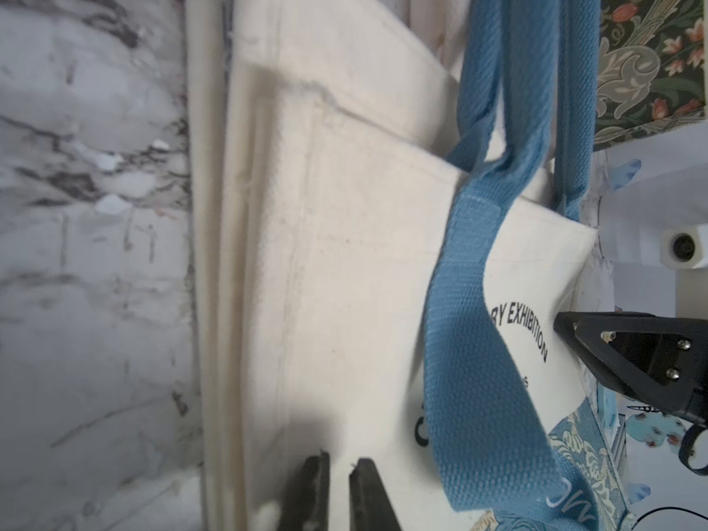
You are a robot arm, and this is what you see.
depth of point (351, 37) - 9.0 cm
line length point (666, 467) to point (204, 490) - 85.4 cm
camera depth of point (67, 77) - 6.3 cm
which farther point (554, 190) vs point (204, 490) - Point (554, 190)
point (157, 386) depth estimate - 7.0 cm
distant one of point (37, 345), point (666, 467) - Point (666, 467)
